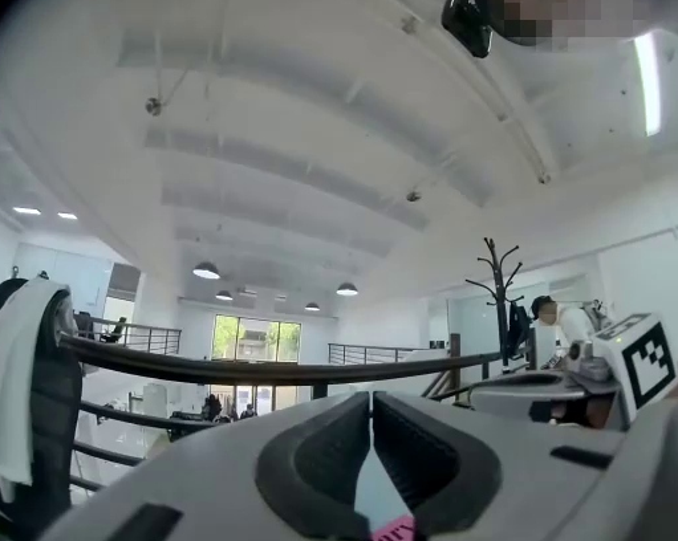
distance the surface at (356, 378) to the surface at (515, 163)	11.7 feet
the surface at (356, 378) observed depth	2.6 feet
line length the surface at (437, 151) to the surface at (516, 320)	8.7 feet
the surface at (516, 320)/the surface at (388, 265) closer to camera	The surface at (516, 320)
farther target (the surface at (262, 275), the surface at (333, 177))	The surface at (262, 275)
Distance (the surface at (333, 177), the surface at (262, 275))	13.8 feet
